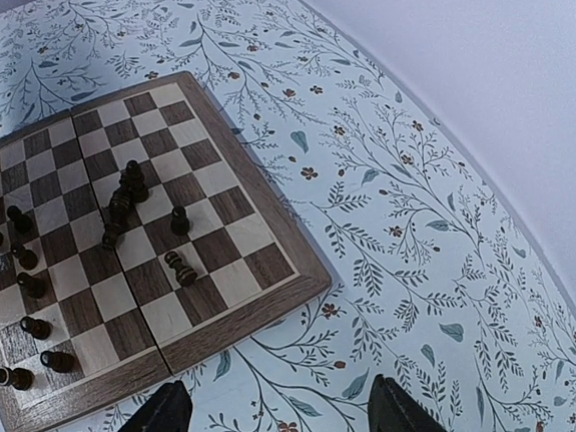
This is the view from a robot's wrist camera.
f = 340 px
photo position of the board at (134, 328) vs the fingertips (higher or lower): higher
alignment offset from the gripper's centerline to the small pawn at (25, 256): left by 0.191 m and down by 0.027 m
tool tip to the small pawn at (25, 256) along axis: 0.122 m
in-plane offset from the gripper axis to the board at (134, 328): left by 0.100 m and down by 0.075 m
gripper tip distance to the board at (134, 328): 0.165 m
